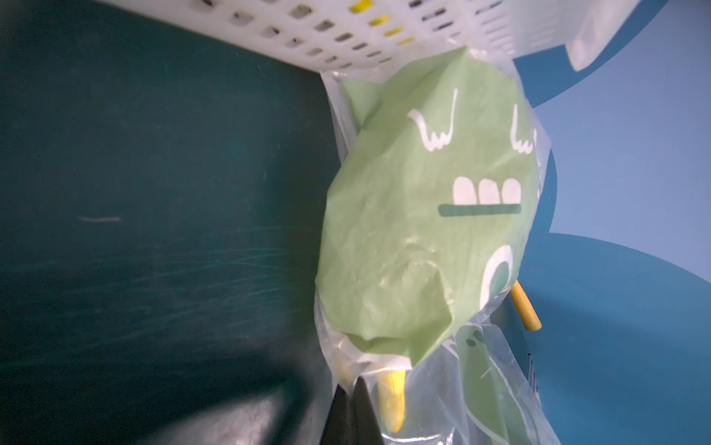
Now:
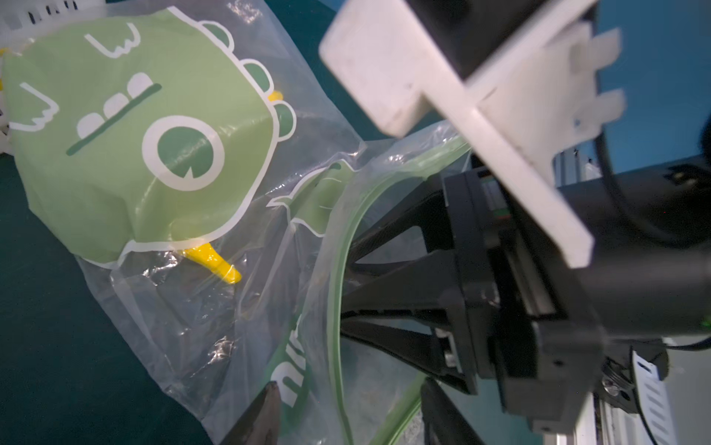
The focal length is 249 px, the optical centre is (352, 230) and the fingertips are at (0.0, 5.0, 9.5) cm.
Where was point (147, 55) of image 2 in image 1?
[526, 169]
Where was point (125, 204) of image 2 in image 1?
[443, 323]
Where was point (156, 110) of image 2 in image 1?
[508, 234]
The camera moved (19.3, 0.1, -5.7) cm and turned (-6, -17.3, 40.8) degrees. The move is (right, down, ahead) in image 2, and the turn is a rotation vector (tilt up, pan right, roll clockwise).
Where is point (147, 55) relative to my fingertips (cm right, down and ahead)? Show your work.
In image 1: (526, 169)
Lens distortion: small
Without the rotation = (526, 169) rotated by (6, 17.3, -40.8) degrees = (546, -46)
Shift in x = 546 - 147 = 399 px
Pixels from centre = 546 - 352 = 194 px
Depth = (focal length * move right - pixels from centre * move ahead) / shift = (249 * 19.3 - 194 * (-5.7)) / 399 = (4805.7 - (-1105.8)) / 399 = 5911.5 / 399 = 14.8 cm
Right of the camera ≈ -12.2 cm
Down from the camera ≈ -9.7 cm
From the fingertips = (right, down, depth) - fingertips = (-12.2, -9.7, 14.8) - (0.0, 5.0, 9.5) = (-12.2, -14.7, 5.3) cm
Between the fingers? no
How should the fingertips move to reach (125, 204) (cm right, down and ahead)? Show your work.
In image 1: (443, 323)
Lens distortion: small
Without the rotation = (443, 323) rotated by (6, 17.3, -40.8) degrees = (573, 187)
Shift in x = 573 - 125 = 448 px
Pixels from centre = 573 - 352 = 221 px
Depth = (focal length * move right - pixels from centre * move ahead) / shift = (249 * 19.3 - 221 * (-5.7)) / 448 = (4805.7 - (-1259.7)) / 448 = 6065.4 / 448 = 13.5 cm
Right of the camera = (x - centre x) * depth / focal length = (125 - 352) * 13.5 / 249 = -12.3 cm
Down from the camera = (y - centre y) * depth / focal length = (204 - 230) * 13.5 / 249 = -1.4 cm
From the fingertips = (right, down, depth) - fingertips = (-12.3, -1.4, 13.5) - (0.0, 5.0, 9.5) = (-12.3, -6.4, 4.0) cm
Between the fingers? no
